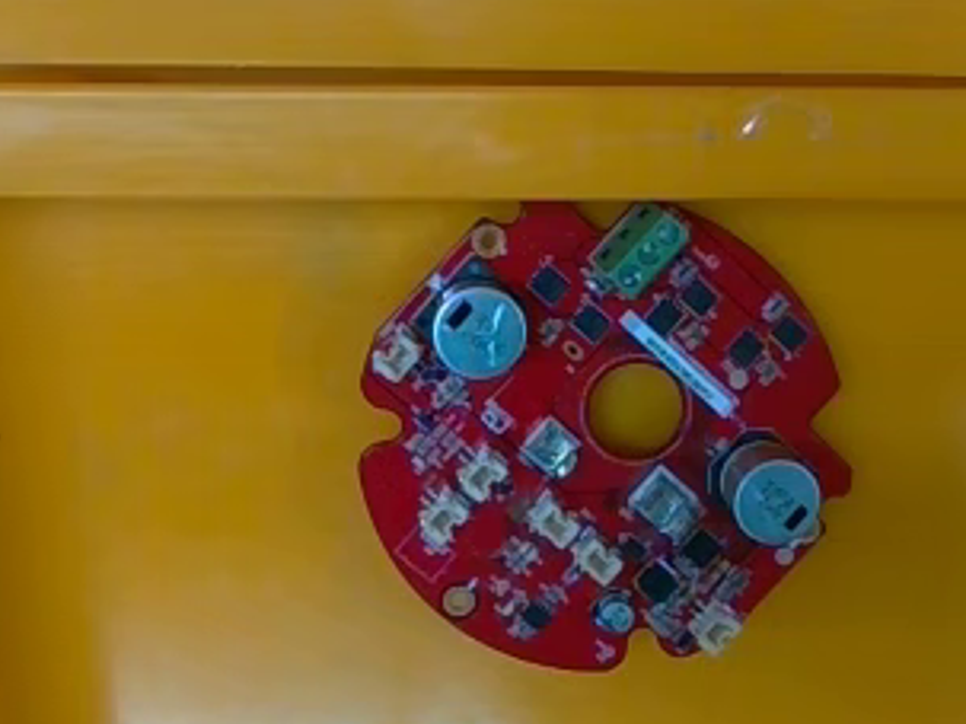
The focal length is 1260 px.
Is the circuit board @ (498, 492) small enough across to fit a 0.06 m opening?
nope

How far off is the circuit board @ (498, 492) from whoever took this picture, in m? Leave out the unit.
0.238

